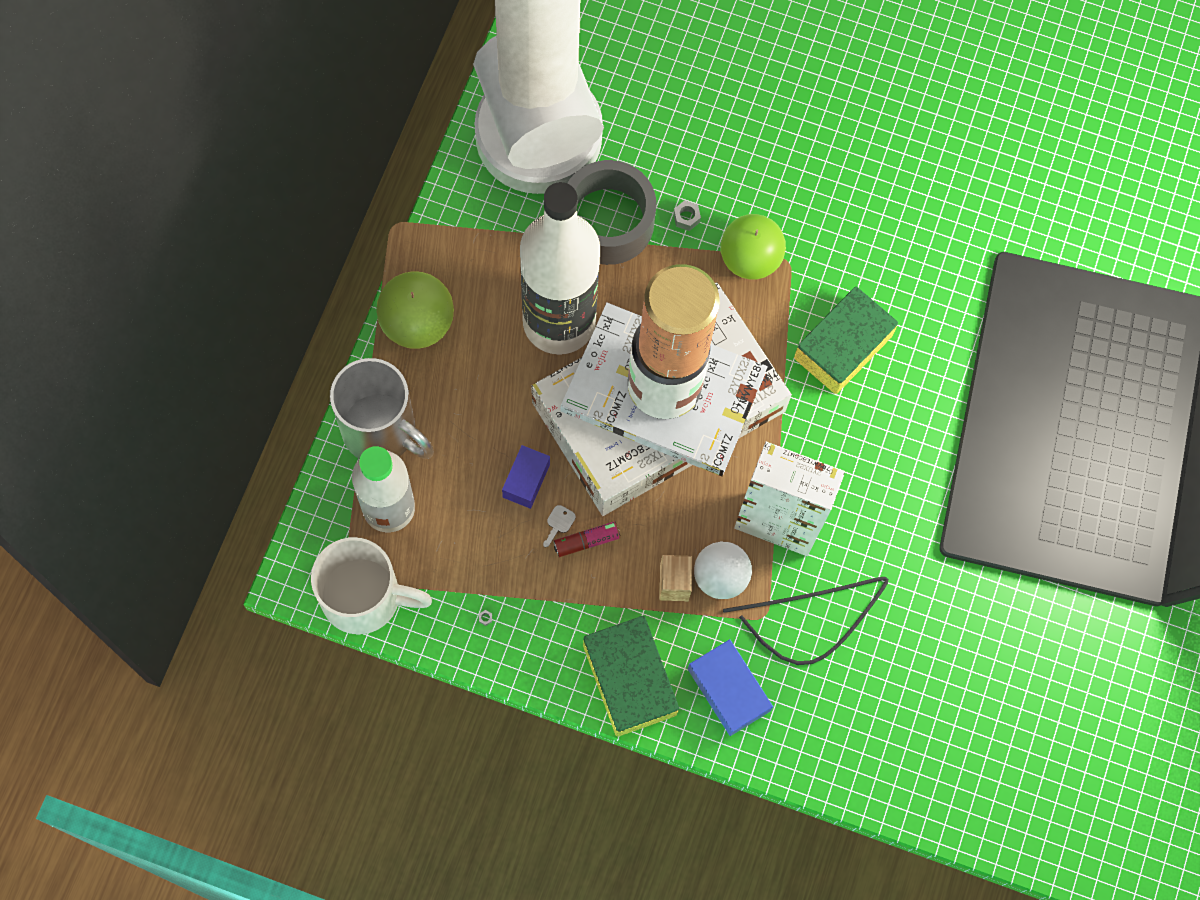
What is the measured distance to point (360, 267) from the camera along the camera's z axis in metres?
3.02

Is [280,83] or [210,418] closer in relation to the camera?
[280,83]

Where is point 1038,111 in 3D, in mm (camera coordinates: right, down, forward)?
(474, -366, 2108)

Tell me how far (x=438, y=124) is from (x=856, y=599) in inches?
56.09

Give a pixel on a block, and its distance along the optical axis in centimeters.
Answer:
(526, 476), 194.1 centimeters

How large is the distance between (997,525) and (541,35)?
0.66 m

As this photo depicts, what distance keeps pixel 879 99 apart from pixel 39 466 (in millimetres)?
976

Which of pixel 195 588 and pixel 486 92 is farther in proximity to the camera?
pixel 195 588

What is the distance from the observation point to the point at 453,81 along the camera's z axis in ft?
10.22

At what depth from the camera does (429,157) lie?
307.5 cm

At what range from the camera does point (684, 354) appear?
1748 mm

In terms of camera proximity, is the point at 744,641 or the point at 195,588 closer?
the point at 744,641

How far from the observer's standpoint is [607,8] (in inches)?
83.97

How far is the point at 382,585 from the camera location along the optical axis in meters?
1.93

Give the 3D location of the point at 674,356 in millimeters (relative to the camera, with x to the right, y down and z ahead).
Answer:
(67, -84, 1752)

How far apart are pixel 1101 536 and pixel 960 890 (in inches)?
37.93

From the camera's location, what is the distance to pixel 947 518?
1957 mm

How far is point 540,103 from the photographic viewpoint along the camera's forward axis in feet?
6.32
